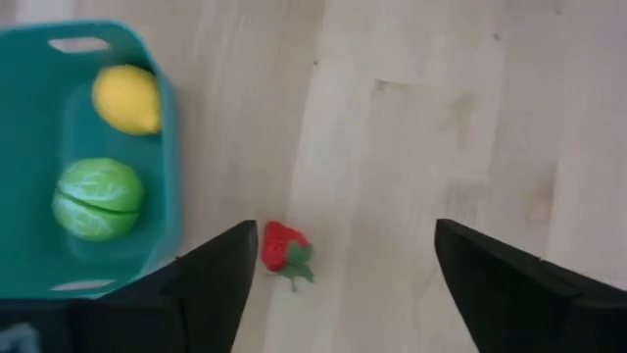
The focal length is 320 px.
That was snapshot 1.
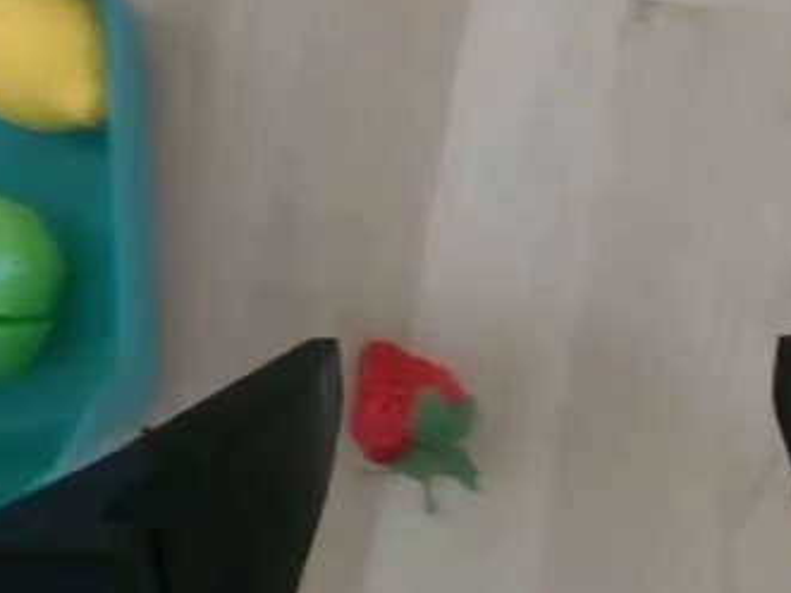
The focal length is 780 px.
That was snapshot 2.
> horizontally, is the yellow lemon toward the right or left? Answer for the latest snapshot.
Left
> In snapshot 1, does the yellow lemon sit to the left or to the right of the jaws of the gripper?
Left
